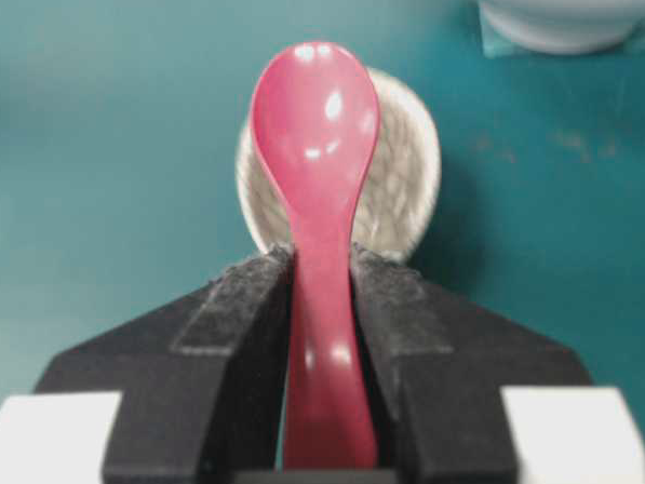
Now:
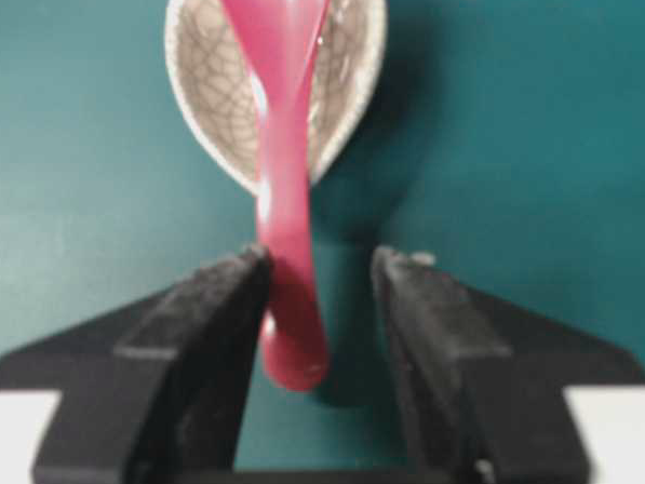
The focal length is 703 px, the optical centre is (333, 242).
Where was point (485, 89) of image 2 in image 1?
[525, 237]
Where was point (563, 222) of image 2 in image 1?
[604, 361]
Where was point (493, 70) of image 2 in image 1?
[532, 221]
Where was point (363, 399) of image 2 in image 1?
out of view
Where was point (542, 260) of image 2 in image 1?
hidden
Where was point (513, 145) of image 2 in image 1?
[553, 288]
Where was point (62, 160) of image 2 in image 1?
[120, 271]
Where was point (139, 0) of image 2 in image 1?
[209, 140]
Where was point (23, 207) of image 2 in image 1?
[77, 311]
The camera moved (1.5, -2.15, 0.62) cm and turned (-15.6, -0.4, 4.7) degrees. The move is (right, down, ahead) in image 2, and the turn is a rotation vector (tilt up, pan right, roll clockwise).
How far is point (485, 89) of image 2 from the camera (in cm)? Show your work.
Match in image 1: (525, 237)
Lens distortion: small
With the camera's turn undone = (525, 237) rotated by (15.6, 0.4, -4.7) degrees = (530, 23)
Parallax in y = 23 − 89 = -66 px
Pixels from centre = 23 − 242 = -219 px
Depth = (focal length × move down − pixels from centre × move ahead) ÷ parallax = (703 × (-2.15) − (-219) × 0.62) ÷ (-66) = (-1511.45 − (-135.78)) ÷ (-66) = -1375.67 ÷ (-66) = 20.8 cm
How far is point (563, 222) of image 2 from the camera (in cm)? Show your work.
Match in image 1: (604, 361)
Lens distortion: small
With the camera's turn undone = (604, 361) rotated by (15.6, 0.4, -4.7) degrees = (609, 146)
Parallax in y = 146 − 222 = -76 px
Pixels from centre = 146 − 242 = -96 px
Depth = (focal length × move down − pixels from centre × move ahead) ÷ parallax = (703 × (-2.15) − (-96) × 0.62) ÷ (-76) = (-1511.45 − (-59.52)) ÷ (-76) = -1451.93 ÷ (-76) = 19.1 cm
